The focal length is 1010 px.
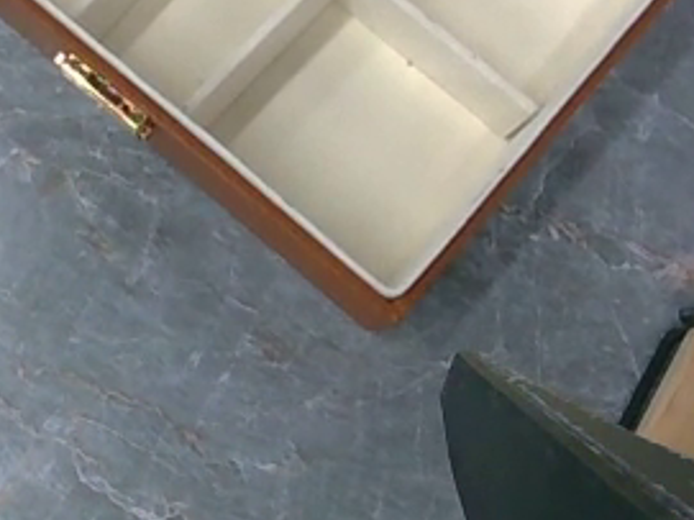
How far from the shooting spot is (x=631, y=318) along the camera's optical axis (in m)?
0.374

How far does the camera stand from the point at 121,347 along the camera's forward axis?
1.149ft

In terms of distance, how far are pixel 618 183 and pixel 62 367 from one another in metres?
0.210

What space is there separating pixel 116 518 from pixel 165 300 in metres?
0.078

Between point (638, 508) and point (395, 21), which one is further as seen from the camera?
point (395, 21)

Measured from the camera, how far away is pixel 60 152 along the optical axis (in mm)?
355

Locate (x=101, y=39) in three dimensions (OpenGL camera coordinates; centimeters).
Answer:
(-8.8, 8.0, -35.1)

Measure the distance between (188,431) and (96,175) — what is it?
9.8cm

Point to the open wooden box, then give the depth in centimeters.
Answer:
(129, 111), 30.2 centimeters

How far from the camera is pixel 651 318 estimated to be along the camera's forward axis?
37.5 cm

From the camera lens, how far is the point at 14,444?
0.342 metres

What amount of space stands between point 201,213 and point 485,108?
0.347ft

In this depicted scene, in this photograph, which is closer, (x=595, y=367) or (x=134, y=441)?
(x=134, y=441)

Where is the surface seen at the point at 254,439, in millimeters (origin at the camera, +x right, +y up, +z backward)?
(-33, -63, -353)

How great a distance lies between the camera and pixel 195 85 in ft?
1.176

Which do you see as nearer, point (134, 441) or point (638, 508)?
point (638, 508)

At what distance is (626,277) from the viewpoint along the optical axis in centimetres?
37.5

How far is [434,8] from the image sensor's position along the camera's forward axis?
0.372 metres
